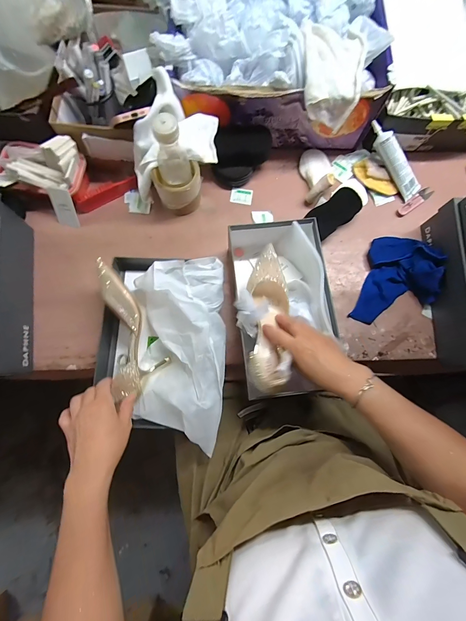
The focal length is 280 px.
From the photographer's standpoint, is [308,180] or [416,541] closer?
[416,541]

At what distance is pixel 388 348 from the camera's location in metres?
0.534

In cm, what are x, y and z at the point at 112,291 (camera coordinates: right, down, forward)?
(-19.7, -3.1, 46.1)

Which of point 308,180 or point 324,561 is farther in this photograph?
point 308,180

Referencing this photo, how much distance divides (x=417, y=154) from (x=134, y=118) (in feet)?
1.973

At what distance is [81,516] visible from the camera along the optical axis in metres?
0.309

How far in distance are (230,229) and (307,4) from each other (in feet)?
1.373

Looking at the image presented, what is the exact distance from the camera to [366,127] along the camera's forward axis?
55.9 cm

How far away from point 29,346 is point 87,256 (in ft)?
0.650

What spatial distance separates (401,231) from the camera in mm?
595

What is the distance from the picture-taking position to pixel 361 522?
250 mm

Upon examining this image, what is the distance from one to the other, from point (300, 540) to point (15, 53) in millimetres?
781

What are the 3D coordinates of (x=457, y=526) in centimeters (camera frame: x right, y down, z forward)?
(18.4, 17.6, 22.9)

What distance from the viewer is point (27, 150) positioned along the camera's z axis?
52.6cm

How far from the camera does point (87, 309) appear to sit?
1.802ft

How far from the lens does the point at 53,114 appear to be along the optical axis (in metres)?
0.512

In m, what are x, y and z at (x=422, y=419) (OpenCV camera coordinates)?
(0.237, 0.137, 0.351)

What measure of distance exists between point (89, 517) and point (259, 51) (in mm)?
707

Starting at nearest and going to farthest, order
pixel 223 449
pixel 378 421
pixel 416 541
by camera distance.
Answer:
1. pixel 416 541
2. pixel 378 421
3. pixel 223 449

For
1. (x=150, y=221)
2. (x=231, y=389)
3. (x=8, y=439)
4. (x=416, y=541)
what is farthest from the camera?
(x=8, y=439)

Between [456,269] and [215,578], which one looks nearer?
[215,578]

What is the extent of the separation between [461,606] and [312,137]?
685mm

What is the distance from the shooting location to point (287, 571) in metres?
0.220
